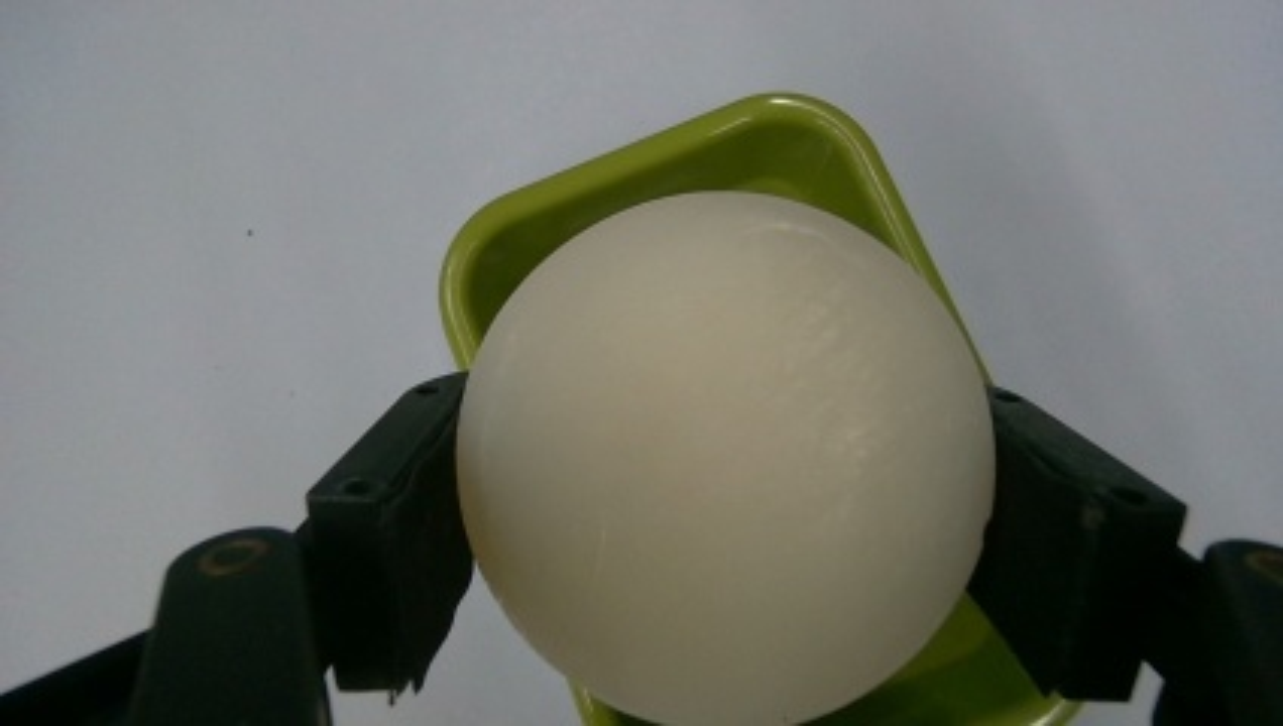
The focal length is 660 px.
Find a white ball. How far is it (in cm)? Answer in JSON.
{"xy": [727, 434], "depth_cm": 7.1}
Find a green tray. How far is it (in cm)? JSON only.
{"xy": [776, 143], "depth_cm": 13.6}
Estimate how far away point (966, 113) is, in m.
0.17
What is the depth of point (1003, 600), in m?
0.08
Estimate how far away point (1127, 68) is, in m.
0.16
